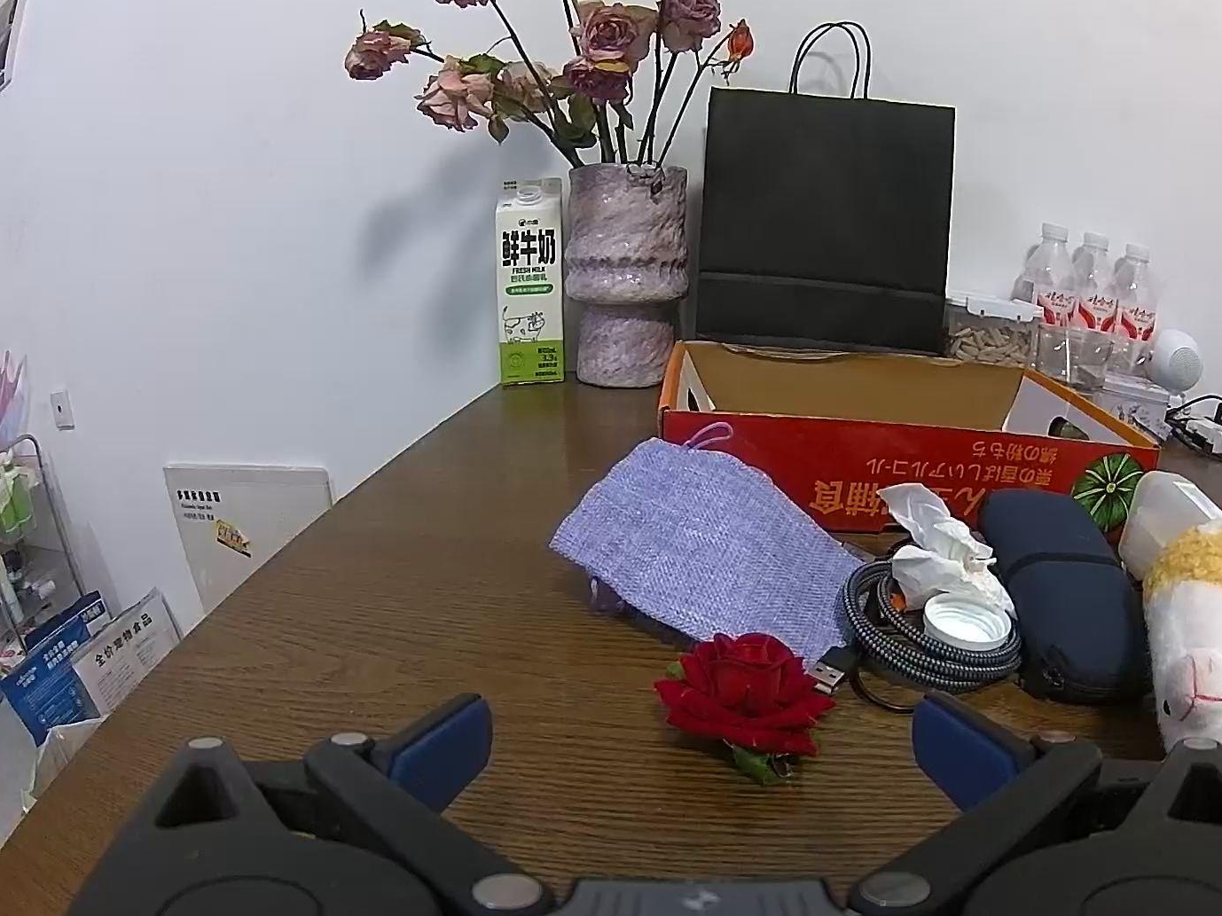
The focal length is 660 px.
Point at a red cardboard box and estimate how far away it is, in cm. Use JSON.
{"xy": [834, 427], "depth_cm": 36.0}
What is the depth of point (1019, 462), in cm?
36.8
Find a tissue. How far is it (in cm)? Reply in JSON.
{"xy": [947, 559], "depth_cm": 29.3}
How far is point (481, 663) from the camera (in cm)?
27.5
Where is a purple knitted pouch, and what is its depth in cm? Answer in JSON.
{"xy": [691, 536], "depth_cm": 30.7}
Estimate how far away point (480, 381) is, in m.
0.828
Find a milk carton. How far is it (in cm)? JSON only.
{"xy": [528, 211], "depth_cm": 63.7}
